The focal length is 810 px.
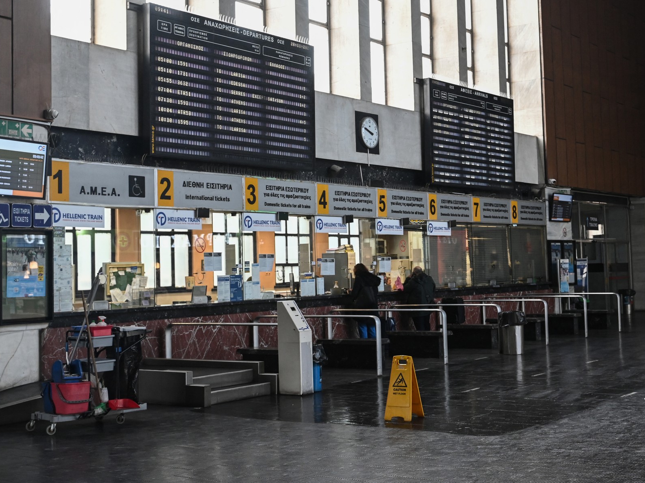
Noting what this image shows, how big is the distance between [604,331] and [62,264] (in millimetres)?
12339

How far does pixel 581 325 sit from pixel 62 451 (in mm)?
14741

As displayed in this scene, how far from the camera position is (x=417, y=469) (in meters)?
5.82

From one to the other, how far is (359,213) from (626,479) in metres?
10.2

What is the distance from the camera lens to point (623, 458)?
236 inches

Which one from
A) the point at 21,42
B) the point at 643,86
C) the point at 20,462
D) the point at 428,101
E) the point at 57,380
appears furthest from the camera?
the point at 643,86

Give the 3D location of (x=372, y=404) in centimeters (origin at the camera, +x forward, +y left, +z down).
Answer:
(898, -55, 180)

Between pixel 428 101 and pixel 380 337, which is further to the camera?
pixel 428 101

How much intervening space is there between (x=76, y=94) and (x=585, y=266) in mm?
15582

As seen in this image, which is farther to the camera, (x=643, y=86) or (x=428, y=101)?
(x=643, y=86)

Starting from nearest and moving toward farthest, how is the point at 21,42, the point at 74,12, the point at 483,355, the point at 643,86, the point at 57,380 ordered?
the point at 57,380, the point at 21,42, the point at 74,12, the point at 483,355, the point at 643,86

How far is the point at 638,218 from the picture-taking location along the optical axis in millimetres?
25159

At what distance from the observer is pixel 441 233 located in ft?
57.4

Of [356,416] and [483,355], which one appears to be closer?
[356,416]

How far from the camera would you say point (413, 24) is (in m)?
17.5

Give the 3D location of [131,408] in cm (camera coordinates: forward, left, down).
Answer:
(831, 195, 171)

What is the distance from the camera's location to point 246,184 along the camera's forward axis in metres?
12.9

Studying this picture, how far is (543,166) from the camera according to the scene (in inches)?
825

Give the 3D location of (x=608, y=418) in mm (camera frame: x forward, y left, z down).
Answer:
(7603, -2671, 1655)

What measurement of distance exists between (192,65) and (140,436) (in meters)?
6.28

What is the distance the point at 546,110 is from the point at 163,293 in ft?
42.0

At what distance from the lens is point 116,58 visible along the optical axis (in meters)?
11.3

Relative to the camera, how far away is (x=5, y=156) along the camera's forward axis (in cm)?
953
